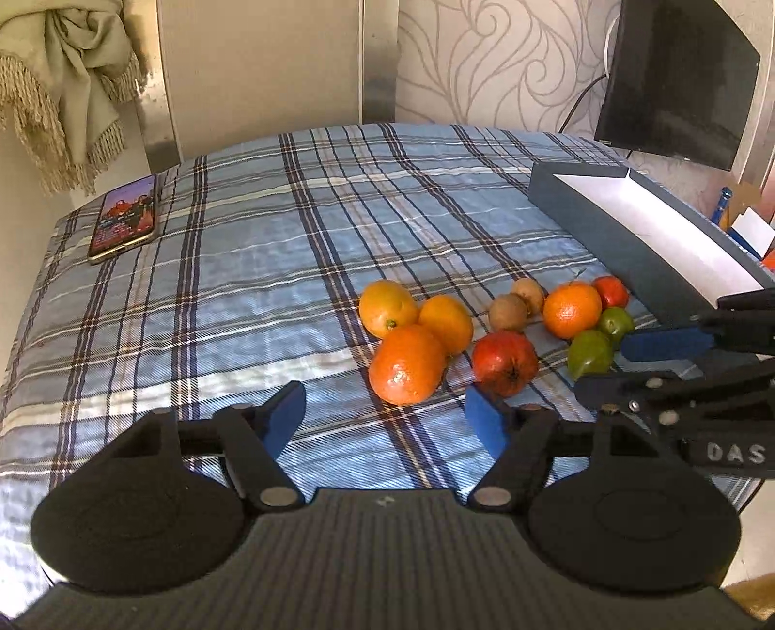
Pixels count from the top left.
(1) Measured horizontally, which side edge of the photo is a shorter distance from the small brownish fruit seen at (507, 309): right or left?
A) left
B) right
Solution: B)
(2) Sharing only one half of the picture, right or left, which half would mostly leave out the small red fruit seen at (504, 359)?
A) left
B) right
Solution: A)
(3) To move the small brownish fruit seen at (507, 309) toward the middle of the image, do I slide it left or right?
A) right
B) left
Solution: B)
